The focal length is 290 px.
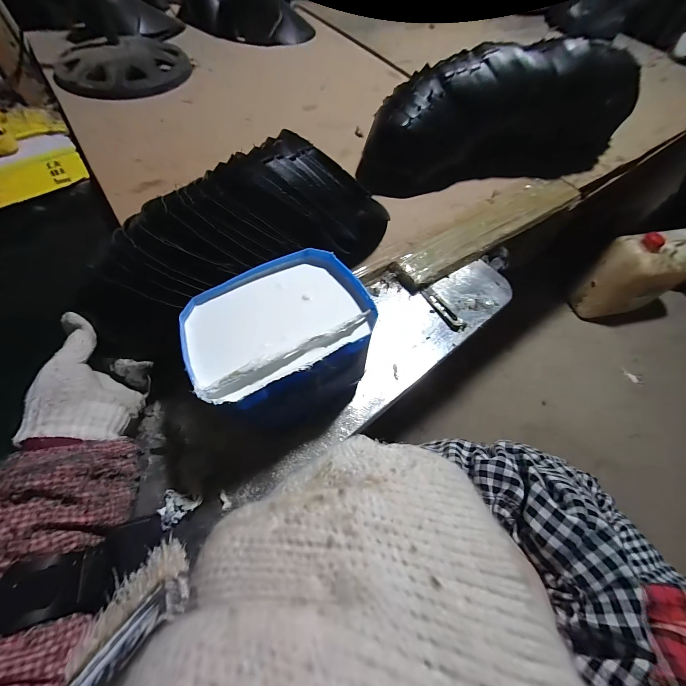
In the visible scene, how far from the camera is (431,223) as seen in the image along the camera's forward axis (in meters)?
0.55

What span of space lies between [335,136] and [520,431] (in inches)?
54.49

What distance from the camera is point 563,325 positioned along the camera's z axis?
133.4 cm

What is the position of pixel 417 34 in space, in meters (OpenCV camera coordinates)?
(0.242, -1.007, 0.958)

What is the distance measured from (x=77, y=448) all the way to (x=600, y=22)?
1822 mm

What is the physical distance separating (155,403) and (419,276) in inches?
16.63

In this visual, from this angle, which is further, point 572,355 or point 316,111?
point 572,355

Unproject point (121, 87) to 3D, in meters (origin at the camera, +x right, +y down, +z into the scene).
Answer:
(-0.498, -0.575, 0.660)

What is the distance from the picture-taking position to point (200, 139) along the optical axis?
619mm

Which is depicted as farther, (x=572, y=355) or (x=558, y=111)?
(x=572, y=355)

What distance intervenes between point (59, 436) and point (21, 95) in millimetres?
890

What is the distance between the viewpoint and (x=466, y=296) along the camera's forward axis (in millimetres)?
492

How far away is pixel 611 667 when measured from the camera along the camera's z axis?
0.329ft

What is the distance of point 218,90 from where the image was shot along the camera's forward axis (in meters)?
0.71

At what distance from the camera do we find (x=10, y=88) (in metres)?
0.64

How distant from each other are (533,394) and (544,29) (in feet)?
4.57

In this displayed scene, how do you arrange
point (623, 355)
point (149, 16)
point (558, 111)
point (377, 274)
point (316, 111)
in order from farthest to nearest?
point (623, 355) → point (149, 16) → point (316, 111) → point (558, 111) → point (377, 274)

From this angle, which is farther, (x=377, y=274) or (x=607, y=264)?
(x=607, y=264)

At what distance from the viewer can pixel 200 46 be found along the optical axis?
32.75 inches

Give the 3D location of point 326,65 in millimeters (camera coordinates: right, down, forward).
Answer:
(-46, -768, 813)

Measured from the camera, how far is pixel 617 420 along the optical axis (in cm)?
113.4

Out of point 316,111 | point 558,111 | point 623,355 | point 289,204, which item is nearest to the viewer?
point 289,204

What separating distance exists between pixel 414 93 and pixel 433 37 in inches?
29.19
